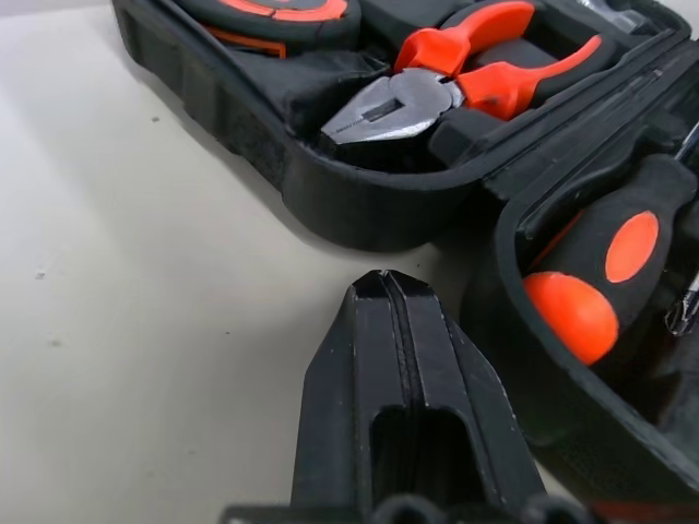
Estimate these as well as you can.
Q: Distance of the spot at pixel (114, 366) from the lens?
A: approx. 81 mm
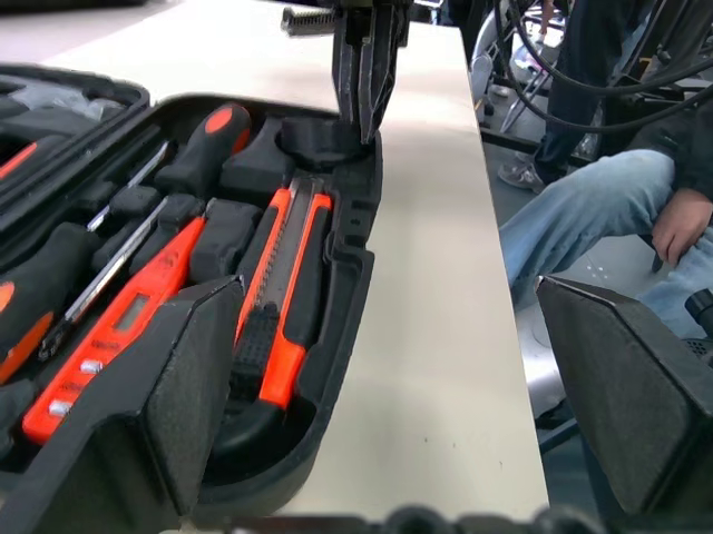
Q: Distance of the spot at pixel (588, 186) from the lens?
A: approx. 854 mm
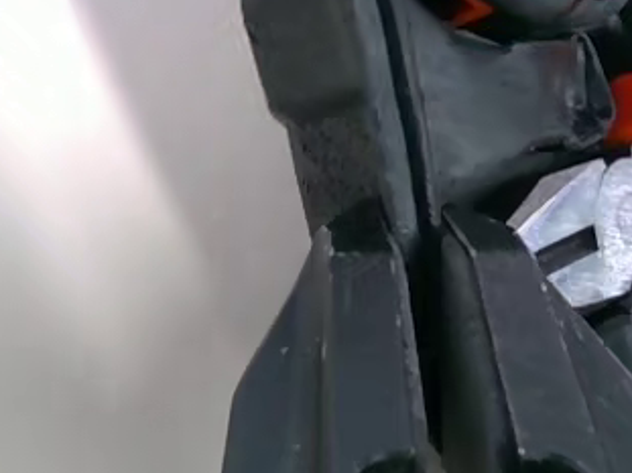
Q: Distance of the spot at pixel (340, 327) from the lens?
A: approx. 70 mm
